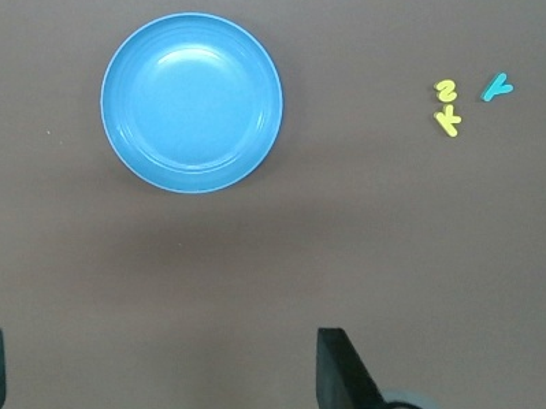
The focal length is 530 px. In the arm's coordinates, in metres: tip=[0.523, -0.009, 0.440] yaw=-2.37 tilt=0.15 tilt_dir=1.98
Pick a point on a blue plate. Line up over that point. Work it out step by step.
Blue plate: at (193, 93)
Where the gripper would land: (206, 107)
Error right in the image: about -0.015 m
Error up in the image: about 0.016 m
Image right, in the arm's axes = (cos(yaw), sin(yaw)) = (cos(-2.37), sin(-2.37)) = (-0.717, -0.697)
Image up, in the arm's axes = (-sin(yaw), cos(yaw)) = (0.697, -0.717)
Move = error right * image right + error up * image up = -0.015 * (-0.717, -0.697) + 0.016 * (0.697, -0.717) = (0.022, -0.001) m
Target = tip + move = (0.523, -0.009) + (0.022, -0.001) = (0.545, -0.010) m
Length of the move = sqrt(0.022^2 + (-0.001)^2) = 0.022 m
Lined up to begin with (within 0.02 m)? 0.022 >= 0.02, so no
